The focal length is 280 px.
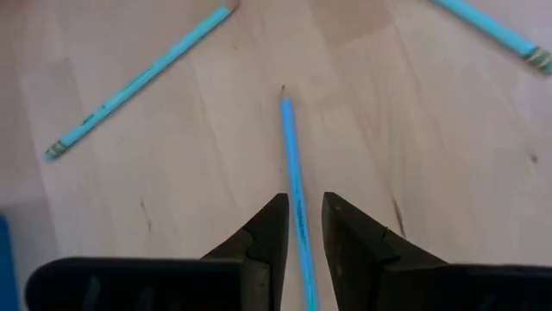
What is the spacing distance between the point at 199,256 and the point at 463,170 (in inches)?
7.12

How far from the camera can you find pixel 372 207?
0.587ft

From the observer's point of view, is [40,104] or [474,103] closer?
[474,103]

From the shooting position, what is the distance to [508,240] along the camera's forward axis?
16.7 centimetres

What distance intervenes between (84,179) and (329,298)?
0.194 metres

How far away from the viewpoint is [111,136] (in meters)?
0.207

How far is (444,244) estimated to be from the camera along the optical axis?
171 millimetres

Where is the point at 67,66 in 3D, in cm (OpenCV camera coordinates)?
(-16.5, -7.2, 21.6)

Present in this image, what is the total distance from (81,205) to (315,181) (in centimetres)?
17.3

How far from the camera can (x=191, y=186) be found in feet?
0.641

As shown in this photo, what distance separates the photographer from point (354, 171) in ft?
0.597

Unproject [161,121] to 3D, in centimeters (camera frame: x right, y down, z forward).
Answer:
(-8.5, -2.7, 20.2)

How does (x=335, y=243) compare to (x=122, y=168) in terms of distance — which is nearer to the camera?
(x=335, y=243)

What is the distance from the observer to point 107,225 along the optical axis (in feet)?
0.660

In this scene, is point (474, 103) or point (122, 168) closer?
point (474, 103)

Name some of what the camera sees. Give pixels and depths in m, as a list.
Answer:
- pencil [292,164]: 0.185 m

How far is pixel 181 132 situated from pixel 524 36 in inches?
9.21

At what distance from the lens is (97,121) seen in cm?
20.8
